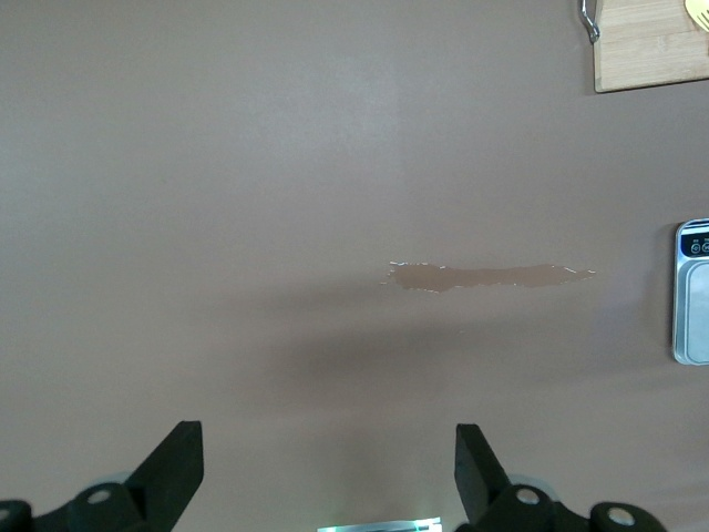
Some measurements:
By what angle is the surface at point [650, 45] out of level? 1°
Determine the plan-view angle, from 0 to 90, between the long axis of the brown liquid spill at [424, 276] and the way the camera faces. 88°
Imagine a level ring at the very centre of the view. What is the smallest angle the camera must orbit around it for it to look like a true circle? 11°
